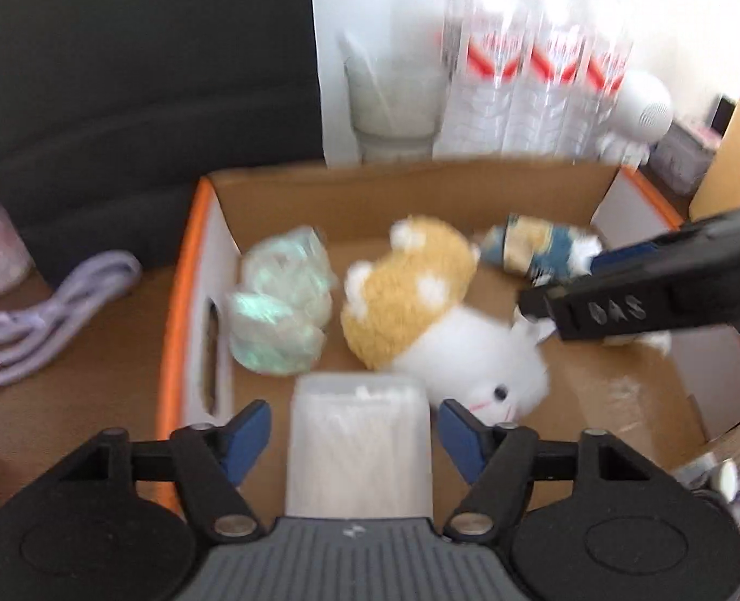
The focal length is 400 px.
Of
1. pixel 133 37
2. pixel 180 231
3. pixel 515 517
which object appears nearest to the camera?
pixel 515 517

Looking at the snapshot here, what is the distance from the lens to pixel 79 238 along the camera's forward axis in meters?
0.248

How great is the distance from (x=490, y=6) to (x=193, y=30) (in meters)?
0.215

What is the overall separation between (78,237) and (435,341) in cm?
26.8

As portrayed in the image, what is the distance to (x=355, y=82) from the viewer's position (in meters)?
0.292

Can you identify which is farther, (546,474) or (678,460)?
(678,460)

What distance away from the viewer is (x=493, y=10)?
241 millimetres

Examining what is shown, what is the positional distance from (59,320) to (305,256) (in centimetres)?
19.8

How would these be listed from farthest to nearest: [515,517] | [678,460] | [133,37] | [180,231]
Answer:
[180,231] → [678,460] → [133,37] → [515,517]

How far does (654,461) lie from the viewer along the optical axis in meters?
0.191

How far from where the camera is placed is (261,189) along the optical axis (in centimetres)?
24.8

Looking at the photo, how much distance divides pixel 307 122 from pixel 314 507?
212 millimetres

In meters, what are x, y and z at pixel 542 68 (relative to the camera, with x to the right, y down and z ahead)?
(0.147, -0.195, 0.277)

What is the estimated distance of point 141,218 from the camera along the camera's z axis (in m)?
0.253

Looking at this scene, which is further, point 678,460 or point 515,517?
point 678,460

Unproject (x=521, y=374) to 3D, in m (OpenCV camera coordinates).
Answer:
(0.075, 0.036, 0.187)

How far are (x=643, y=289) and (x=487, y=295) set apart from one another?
0.173 m

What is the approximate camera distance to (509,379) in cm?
18.5

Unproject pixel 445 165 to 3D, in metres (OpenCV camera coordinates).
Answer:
(0.051, -0.091, 0.258)

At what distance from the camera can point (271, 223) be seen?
0.885 ft

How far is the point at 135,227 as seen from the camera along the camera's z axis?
0.256 meters

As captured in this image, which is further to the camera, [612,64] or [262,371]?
[612,64]

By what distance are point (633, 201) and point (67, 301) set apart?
1.443ft
